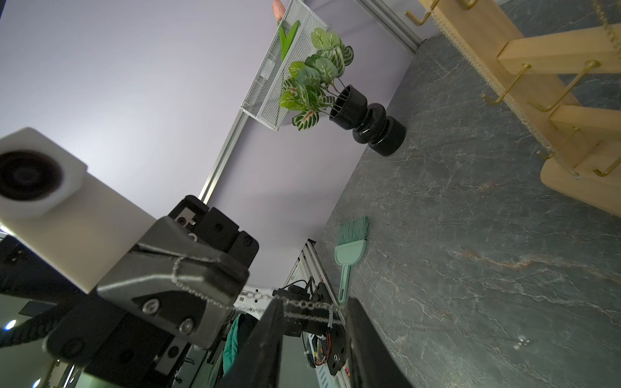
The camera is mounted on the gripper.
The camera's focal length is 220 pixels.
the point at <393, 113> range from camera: 25.3 inches
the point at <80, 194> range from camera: 4.8 inches
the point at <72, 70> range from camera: 20.9 inches
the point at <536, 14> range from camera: 14.5 inches
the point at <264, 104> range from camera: 19.8 inches
